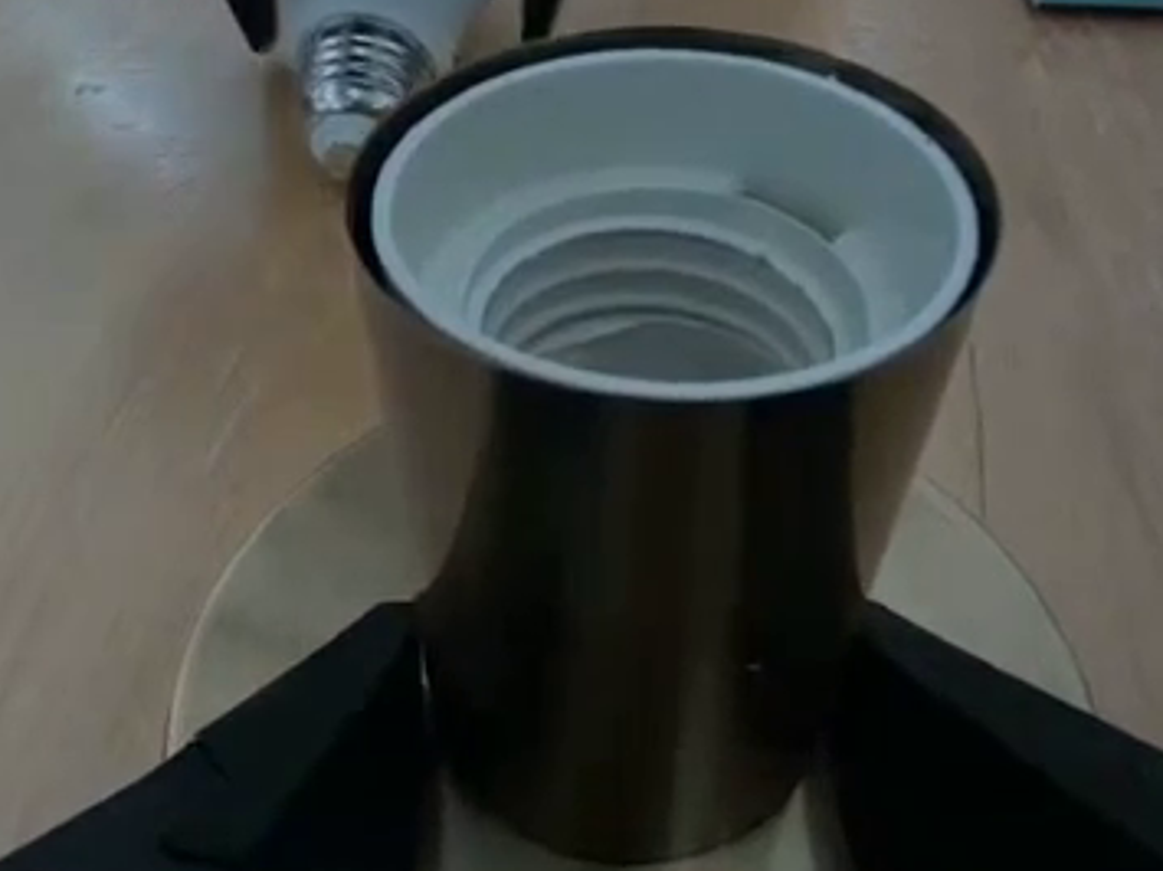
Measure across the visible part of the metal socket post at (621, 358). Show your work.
Actual size ≈ 7.3 cm
Edges: (467, 790), (736, 38)
Size in pixels = sqrt((736 - 467)^2 + (790 - 38)^2) = 799 px
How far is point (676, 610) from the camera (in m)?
0.075
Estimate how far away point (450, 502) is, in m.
0.076
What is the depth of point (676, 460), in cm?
6.4
